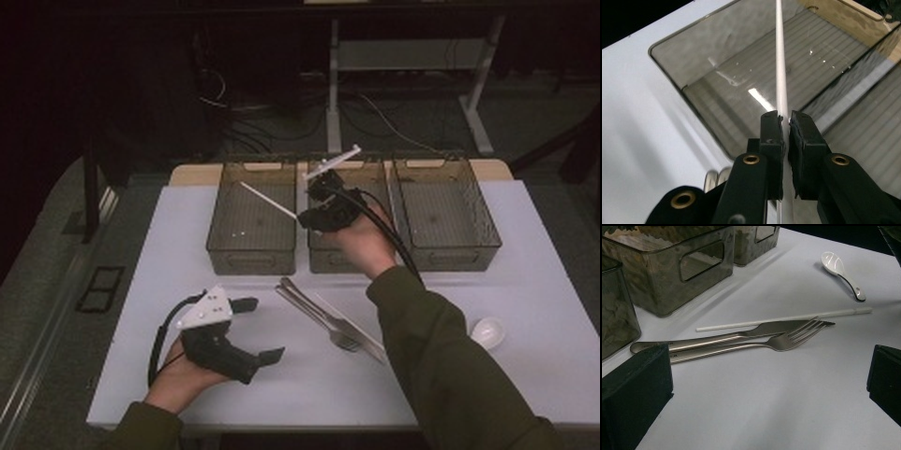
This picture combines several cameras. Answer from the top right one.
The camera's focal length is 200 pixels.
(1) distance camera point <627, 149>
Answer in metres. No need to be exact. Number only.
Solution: 0.25
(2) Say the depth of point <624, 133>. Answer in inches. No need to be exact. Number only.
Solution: 10
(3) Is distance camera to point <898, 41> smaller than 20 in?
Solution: yes
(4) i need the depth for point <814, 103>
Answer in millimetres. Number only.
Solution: 169
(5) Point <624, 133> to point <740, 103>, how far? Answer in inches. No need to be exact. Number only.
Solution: 6
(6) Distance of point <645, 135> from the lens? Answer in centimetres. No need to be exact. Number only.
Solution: 25
